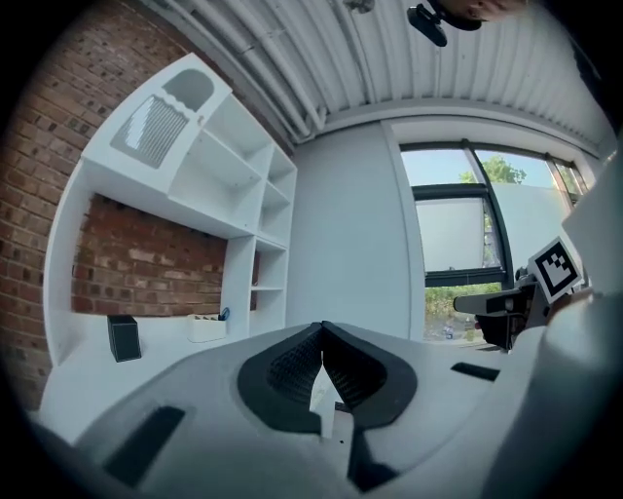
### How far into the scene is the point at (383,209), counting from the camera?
I'd say 41.2 inches.

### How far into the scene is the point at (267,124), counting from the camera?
I'd say 45.6 inches.

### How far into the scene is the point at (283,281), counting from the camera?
I'd say 34.1 inches.

